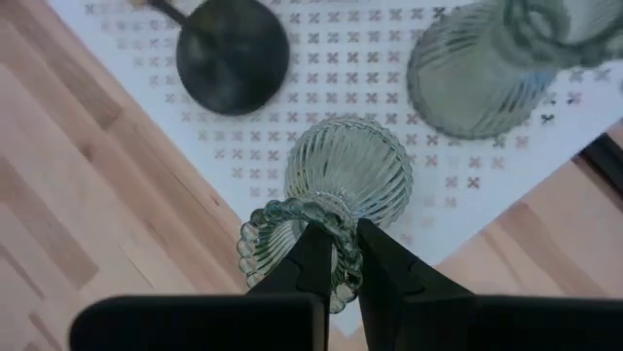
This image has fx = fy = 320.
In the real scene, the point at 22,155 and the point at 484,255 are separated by 0.566 m, point to point.
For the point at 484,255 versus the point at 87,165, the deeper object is the point at 87,165.
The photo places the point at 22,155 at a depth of 0.408 m.
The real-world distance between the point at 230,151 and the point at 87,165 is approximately 0.304 m.
